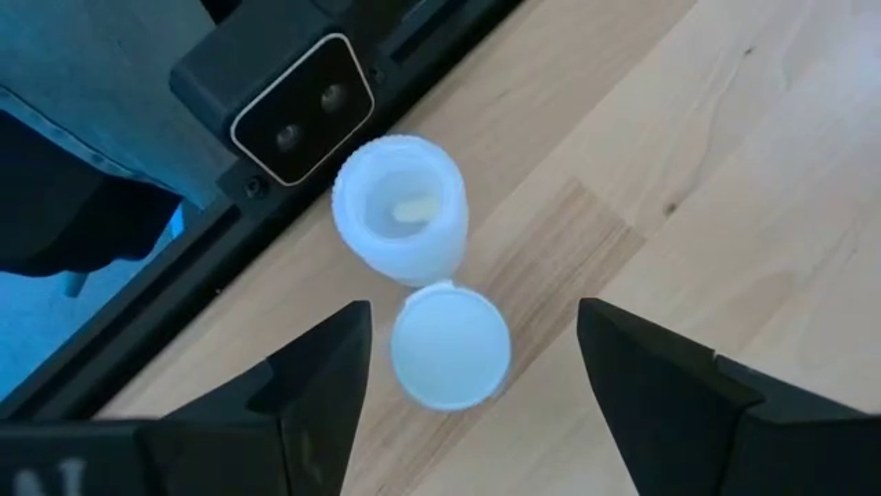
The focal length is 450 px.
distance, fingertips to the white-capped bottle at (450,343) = 16 millimetres
